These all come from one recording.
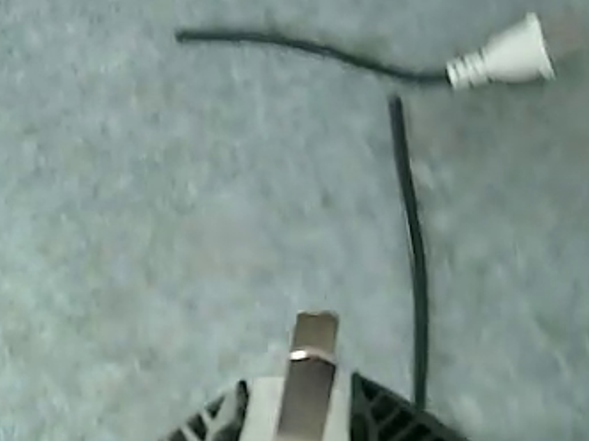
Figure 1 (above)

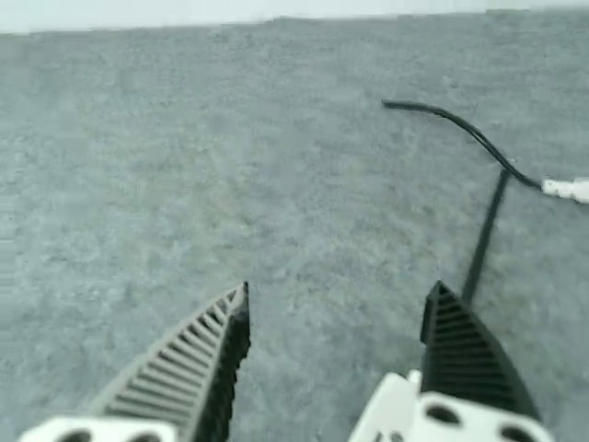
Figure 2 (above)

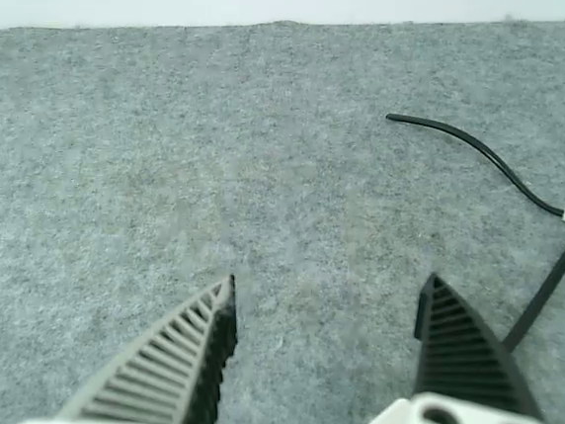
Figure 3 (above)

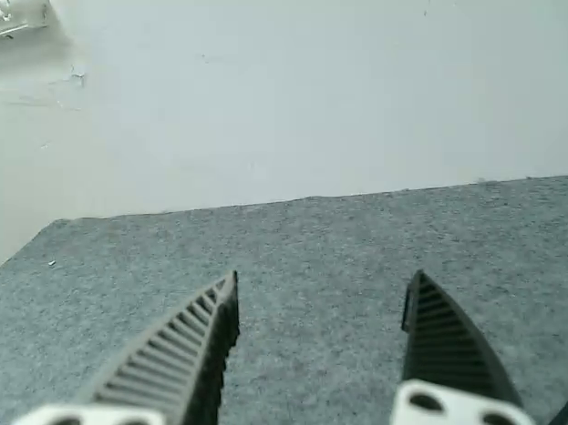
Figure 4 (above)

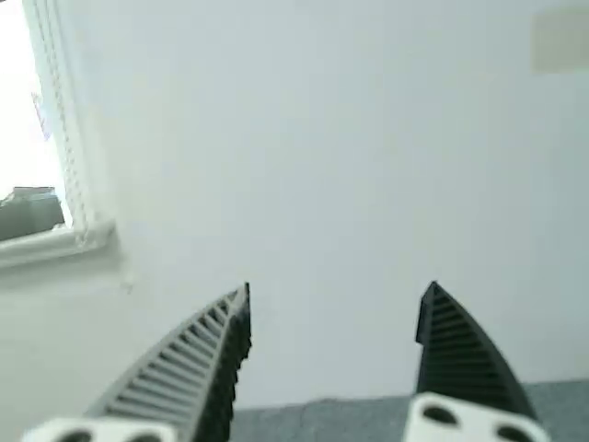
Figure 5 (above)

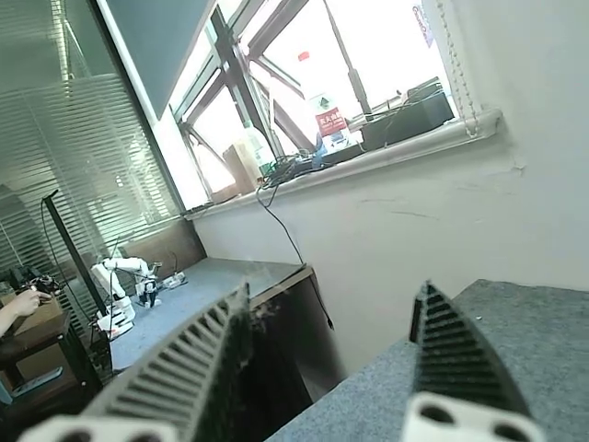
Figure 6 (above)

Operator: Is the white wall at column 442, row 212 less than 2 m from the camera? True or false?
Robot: True
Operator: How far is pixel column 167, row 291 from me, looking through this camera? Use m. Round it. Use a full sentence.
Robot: From where the picture was taken, pixel column 167, row 291 is about 2.02 m away.
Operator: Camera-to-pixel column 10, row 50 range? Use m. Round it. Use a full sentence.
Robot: The depth at pixel column 10, row 50 is 2.15 m.
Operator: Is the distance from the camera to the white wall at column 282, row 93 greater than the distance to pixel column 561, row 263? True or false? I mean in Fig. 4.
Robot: True
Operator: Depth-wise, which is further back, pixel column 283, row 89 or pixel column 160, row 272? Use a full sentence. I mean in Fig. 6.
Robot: Between pixel column 283, row 89 and pixel column 160, row 272, the more distant from the lens is pixel column 160, row 272.
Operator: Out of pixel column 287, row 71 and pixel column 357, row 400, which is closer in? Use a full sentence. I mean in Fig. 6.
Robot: Looking at pixel column 287, row 71 and pixel column 357, row 400, what sits nearer the lens is pixel column 357, row 400.
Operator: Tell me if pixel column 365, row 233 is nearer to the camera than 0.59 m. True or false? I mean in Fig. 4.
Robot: True
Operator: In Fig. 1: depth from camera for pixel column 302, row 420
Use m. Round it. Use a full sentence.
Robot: From where the picture was taken, pixel column 302, row 420 is about 0.11 m away.
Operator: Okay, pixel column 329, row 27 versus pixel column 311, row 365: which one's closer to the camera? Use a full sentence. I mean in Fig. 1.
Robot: Comparing pixel column 329, row 27 with pixel column 311, row 365, the nearer to the camera is pixel column 311, row 365.
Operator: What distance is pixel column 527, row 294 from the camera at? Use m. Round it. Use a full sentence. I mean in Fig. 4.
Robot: The depth of pixel column 527, row 294 is 0.31 m.
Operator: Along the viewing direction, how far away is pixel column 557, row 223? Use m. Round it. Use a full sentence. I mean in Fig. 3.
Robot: The estimated depth of pixel column 557, row 223 from the camera is 0.24 m.
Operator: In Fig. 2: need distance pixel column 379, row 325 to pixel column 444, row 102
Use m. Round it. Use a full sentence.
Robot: The Euclidean distance from pixel column 379, row 325 to pixel column 444, row 102 measures 0.18 m.
